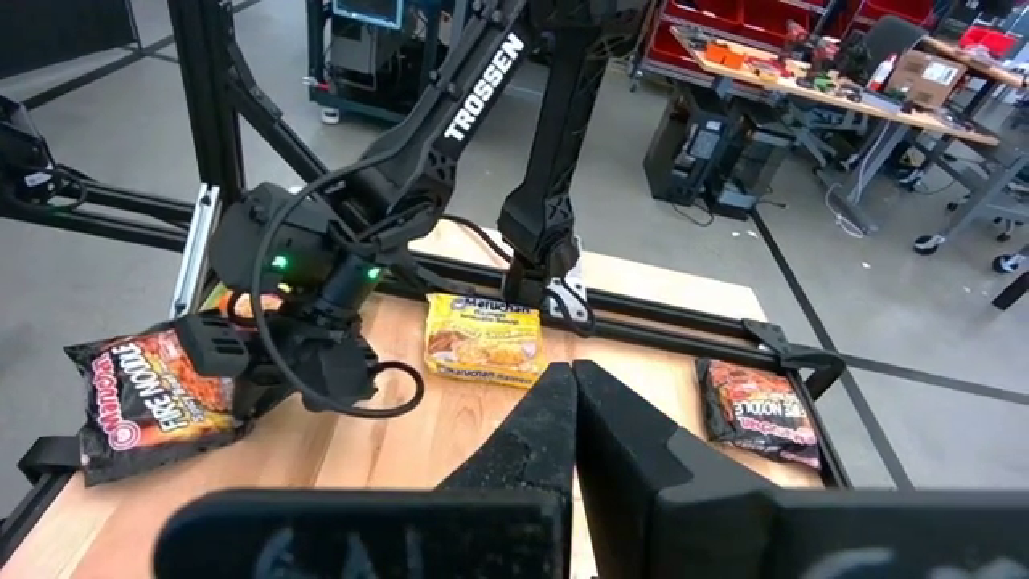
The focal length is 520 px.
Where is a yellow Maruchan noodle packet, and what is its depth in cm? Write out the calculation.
Pixel: (484, 332)
Edges: (426, 332), (541, 348)
Apparent span = sqrt((541 - 426)^2 + (348 - 332)^2) = 116 px
True span: about 13.1 cm
Depth = focal length * true span / apparent span = 520 * 13.1 / 116 = 58.7 cm
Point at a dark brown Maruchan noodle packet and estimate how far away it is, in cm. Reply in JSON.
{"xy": [759, 420], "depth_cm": 58.9}
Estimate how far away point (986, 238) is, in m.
3.529
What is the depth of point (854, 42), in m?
3.018
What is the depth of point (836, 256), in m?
2.897
